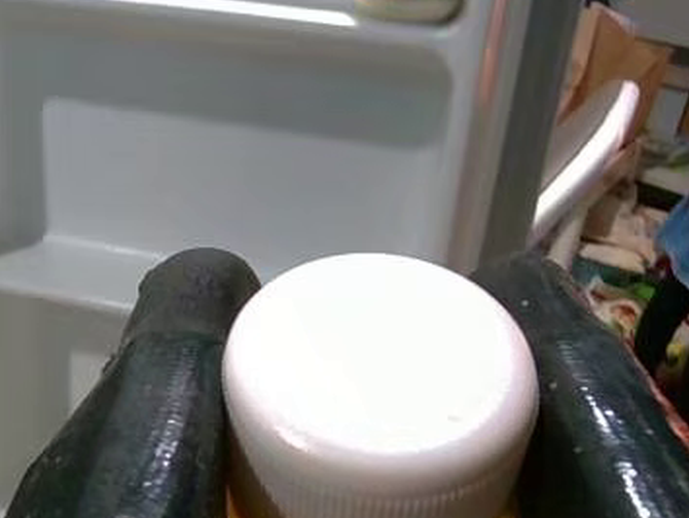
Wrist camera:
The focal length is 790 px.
Measured in 3D, the distance from point (143, 337) to the white cap at (380, 402) is 2.3 cm.
Point (588, 443) sits 6.4 cm from the camera.
Point (69, 84) is more remote from the camera than point (199, 476) by 46.5 cm.
Measured from the camera, point (133, 254) is 56.8 cm away.
Looking at point (143, 337) and point (456, 61), the one further back is point (456, 61).
The white cap at (380, 402) is at a depth of 6.4 cm.
Point (372, 98) appears at a camera distance of 48.3 cm.
The estimated distance from point (372, 98) to point (456, 61) is 9.3 cm.
